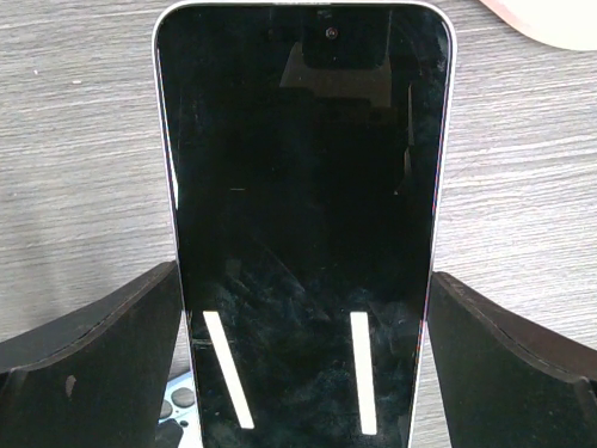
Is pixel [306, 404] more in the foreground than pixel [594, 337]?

Yes.

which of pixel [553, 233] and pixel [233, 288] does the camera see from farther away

Pixel [553, 233].

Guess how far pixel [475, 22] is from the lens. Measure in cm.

26.7 centimeters.

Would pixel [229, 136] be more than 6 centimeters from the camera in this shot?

Yes.

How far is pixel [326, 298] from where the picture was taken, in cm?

13.8 centimeters.

